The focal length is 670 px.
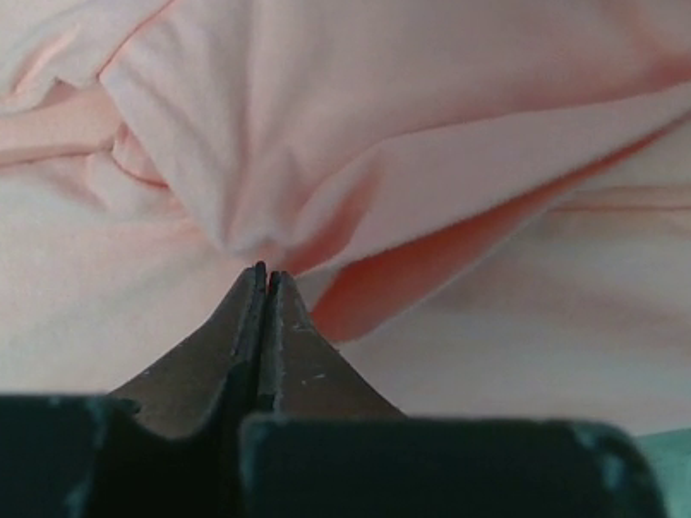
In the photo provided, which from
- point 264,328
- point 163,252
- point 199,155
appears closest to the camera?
point 264,328

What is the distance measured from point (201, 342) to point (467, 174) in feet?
0.28

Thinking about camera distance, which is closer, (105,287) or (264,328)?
(264,328)

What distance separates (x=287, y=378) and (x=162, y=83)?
0.09 metres

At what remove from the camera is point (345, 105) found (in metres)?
0.16

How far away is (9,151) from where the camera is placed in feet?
0.52

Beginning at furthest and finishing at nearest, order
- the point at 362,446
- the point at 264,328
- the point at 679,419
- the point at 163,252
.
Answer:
the point at 679,419, the point at 163,252, the point at 264,328, the point at 362,446

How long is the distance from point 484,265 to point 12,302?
0.12m

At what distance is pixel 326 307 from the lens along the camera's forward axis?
0.17m

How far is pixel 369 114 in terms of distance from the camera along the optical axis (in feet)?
0.53

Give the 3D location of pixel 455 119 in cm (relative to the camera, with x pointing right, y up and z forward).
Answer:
(2.7, 3.5, 16.7)

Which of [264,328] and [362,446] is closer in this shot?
[362,446]

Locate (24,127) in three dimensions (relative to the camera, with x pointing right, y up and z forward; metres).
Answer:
(-0.079, 0.032, 0.157)

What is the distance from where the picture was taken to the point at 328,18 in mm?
154

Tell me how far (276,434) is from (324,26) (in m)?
0.14

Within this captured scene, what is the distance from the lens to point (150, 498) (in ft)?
0.15

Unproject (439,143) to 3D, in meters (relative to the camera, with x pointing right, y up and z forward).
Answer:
(0.023, 0.028, 0.164)

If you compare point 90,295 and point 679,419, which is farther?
point 679,419

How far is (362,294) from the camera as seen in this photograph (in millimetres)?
171

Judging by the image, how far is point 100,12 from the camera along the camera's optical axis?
14.5 cm

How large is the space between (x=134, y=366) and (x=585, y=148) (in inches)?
5.15

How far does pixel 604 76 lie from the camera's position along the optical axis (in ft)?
0.55

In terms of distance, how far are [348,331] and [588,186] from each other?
7.0 centimetres
